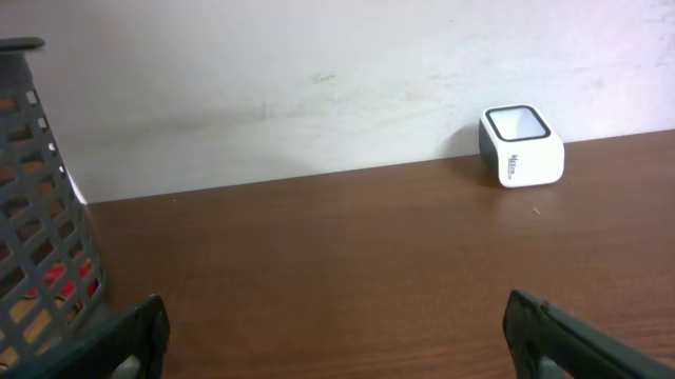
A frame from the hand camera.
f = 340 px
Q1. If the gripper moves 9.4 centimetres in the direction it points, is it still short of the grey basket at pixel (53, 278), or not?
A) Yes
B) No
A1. A)

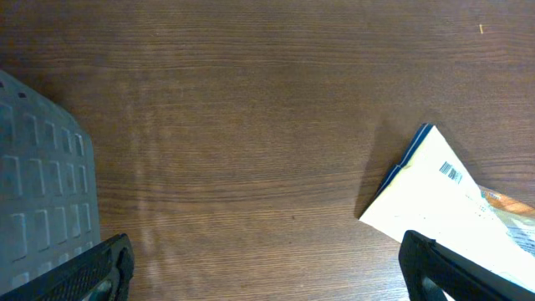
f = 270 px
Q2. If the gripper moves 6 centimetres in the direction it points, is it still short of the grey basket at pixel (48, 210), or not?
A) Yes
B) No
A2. A)

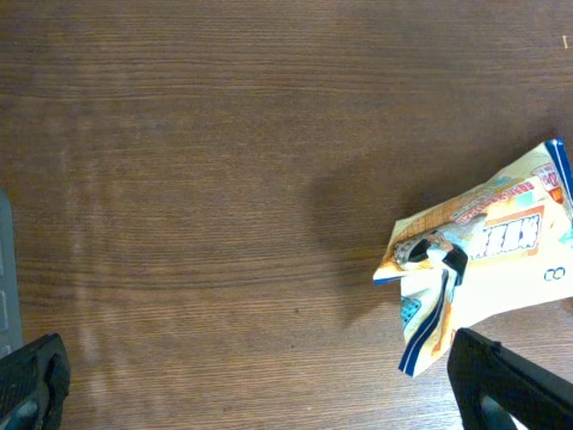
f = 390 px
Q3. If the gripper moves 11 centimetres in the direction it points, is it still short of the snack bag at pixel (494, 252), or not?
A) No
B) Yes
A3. B)

